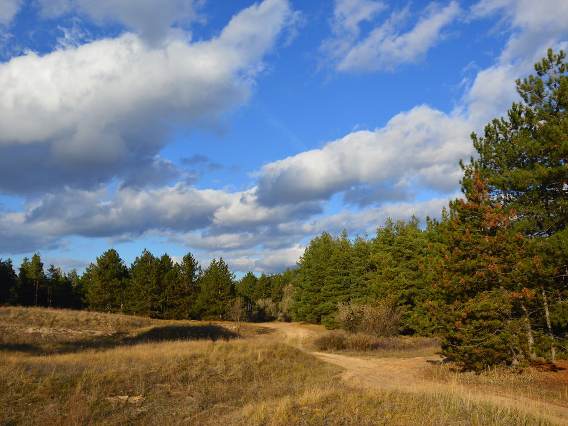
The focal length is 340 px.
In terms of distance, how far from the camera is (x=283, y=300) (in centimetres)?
6693

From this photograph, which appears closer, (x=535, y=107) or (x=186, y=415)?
(x=186, y=415)

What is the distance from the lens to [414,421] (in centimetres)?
731

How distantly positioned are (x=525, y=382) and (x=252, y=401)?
10.6 m

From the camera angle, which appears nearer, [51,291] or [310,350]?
[310,350]

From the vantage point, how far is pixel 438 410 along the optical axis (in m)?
8.08

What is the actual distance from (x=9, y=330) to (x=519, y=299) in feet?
107

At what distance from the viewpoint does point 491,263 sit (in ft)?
46.6

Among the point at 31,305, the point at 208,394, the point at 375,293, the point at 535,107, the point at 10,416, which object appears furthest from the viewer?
the point at 31,305

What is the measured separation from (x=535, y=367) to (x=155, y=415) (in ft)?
50.3

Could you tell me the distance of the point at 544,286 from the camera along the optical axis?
14.6 metres

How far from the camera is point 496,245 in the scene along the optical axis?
1418 centimetres

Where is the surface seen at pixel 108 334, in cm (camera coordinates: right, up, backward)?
(-1550, -1076, -3021)

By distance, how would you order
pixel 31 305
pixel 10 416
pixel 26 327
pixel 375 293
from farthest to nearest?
pixel 31 305 → pixel 375 293 → pixel 26 327 → pixel 10 416

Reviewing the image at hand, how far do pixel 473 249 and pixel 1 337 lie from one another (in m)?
29.8

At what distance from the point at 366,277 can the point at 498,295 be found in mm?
28531

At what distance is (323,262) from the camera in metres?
49.4

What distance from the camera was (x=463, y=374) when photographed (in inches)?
612

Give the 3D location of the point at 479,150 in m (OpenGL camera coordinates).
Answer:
(10.60, 3.37, -18.63)

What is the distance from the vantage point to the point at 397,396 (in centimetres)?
986

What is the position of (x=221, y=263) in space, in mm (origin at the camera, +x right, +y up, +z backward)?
(-9765, -7966, -53403)

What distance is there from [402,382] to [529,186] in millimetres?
10263

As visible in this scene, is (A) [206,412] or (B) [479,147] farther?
(B) [479,147]
